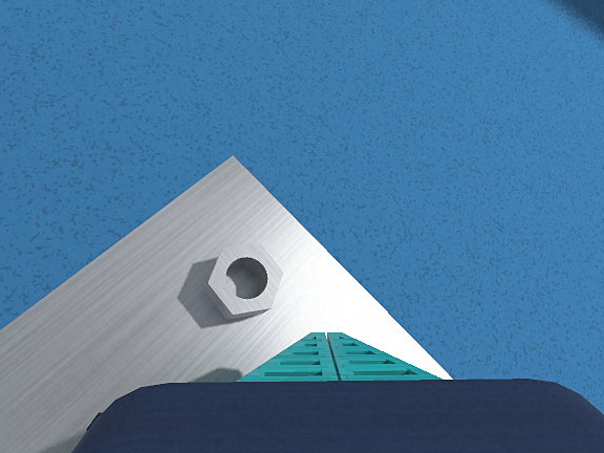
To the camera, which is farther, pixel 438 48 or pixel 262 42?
pixel 438 48

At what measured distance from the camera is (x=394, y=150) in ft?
0.739

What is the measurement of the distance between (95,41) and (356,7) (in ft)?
0.495

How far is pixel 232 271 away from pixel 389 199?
0.293ft

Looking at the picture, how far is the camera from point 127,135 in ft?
0.588

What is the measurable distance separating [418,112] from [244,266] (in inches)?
5.49

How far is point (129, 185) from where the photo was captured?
0.566 feet

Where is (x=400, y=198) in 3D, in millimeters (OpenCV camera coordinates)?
(51, -14, 215)

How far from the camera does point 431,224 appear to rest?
216 mm

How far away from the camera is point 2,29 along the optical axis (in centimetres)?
17.7

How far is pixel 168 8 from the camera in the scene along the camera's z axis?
0.208m

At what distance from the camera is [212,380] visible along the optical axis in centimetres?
15.7

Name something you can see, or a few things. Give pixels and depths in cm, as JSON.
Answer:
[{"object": "nut", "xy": [251, 261], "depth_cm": 16.8}]

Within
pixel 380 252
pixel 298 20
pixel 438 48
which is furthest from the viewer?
pixel 438 48

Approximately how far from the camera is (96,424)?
0.072m

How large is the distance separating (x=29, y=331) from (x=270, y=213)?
0.325 feet

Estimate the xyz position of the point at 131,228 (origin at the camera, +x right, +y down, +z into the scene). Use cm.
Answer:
(-6.8, 0.1, 16.7)
